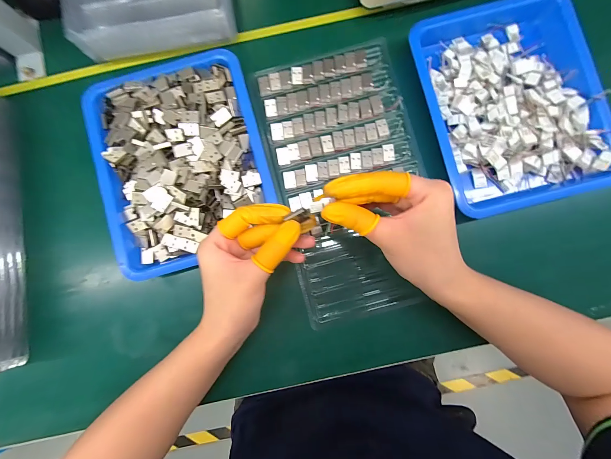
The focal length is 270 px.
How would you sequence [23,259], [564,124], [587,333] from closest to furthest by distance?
[587,333] → [564,124] → [23,259]

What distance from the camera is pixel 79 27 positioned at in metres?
0.28

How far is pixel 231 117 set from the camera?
280mm

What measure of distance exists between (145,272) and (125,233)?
48mm

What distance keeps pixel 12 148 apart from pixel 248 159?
267mm

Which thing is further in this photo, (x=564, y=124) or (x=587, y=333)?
(x=564, y=124)

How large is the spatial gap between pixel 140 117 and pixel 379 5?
0.914 feet

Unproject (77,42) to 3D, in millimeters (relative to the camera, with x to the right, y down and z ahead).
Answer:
(-238, -195, 278)

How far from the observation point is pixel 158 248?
0.28 m

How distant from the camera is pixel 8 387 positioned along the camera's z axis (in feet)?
0.98

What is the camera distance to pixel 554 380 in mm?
244

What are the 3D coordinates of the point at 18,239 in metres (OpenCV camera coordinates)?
(-0.320, 0.012, 0.297)

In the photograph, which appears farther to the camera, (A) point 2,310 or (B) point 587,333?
(A) point 2,310

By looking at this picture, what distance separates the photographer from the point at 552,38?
291 mm

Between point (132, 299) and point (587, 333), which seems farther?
point (132, 299)

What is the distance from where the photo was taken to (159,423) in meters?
0.23

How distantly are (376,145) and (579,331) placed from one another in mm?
238

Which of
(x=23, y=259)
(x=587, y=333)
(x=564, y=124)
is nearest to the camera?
(x=587, y=333)

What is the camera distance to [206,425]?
1.05 metres

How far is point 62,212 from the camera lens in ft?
1.08

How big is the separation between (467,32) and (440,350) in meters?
0.35

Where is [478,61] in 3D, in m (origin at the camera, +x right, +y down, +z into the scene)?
(0.187, -0.182, 0.289)

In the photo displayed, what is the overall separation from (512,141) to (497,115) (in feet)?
0.10
